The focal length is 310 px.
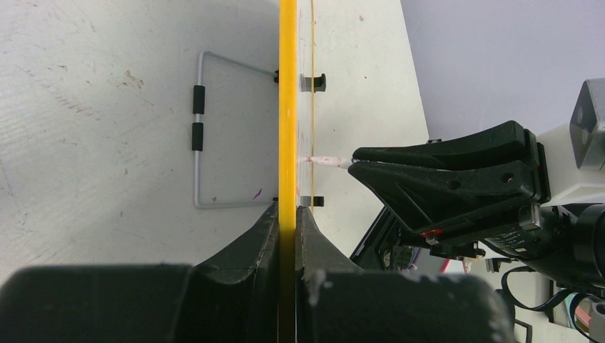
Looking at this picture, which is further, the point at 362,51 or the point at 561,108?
the point at 561,108

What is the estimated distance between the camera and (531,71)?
601mm

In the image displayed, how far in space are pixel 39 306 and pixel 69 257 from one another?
0.780 feet

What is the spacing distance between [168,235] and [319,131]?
0.245 metres

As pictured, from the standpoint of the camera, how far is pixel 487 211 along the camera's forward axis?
0.700 ft

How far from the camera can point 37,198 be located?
0.205 m

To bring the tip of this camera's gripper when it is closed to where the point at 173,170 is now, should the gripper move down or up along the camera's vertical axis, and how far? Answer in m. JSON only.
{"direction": "up", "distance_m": 0.021}

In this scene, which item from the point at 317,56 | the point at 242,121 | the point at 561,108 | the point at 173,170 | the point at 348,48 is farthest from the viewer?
the point at 561,108

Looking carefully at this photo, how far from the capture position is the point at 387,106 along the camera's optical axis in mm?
586

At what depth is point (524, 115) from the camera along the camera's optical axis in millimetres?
648

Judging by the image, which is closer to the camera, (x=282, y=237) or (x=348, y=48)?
(x=282, y=237)

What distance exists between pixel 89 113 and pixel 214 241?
156mm

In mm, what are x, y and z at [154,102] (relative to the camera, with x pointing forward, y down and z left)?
(263, -62, 126)

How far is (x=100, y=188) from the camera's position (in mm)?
233

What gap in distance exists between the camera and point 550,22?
54.9 cm

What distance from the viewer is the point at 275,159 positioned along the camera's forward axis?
37.2 cm

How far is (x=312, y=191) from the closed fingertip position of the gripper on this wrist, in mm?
268

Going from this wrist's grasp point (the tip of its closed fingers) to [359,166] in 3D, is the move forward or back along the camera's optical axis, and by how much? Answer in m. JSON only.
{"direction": "forward", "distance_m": 0.100}

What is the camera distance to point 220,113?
31.4 cm

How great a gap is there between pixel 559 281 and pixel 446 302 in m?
0.324

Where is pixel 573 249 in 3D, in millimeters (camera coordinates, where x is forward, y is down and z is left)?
(231, 56, -207)

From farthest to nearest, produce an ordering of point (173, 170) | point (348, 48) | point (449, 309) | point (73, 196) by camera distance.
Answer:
point (348, 48)
point (173, 170)
point (73, 196)
point (449, 309)

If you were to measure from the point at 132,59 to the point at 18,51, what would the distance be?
0.231ft

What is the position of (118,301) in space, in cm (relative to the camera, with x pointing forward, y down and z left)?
(3.2, 1.3, 1.9)

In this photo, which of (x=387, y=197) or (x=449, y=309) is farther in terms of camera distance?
(x=387, y=197)

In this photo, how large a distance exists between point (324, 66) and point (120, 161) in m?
0.300

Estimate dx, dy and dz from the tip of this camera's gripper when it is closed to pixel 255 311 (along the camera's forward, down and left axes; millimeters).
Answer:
(-88, 10, 4)
